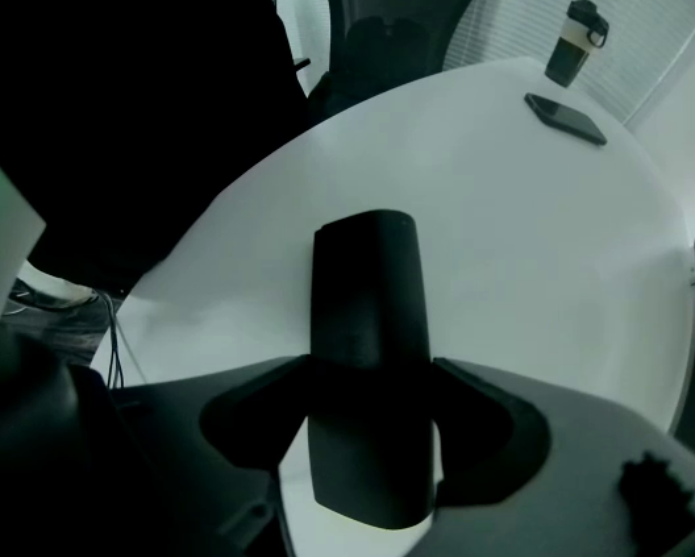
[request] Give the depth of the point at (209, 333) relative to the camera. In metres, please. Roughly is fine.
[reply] Approximately 0.13 m.
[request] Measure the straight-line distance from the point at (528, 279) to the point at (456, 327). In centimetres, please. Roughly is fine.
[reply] Estimated: 7 cm.
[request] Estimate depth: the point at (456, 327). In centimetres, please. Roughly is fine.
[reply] The point at (456, 327) sits about 11 cm away.
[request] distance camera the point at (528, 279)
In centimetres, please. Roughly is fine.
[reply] About 10 cm from the camera.
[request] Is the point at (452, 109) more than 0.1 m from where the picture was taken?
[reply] Yes
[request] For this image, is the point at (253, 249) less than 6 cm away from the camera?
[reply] No
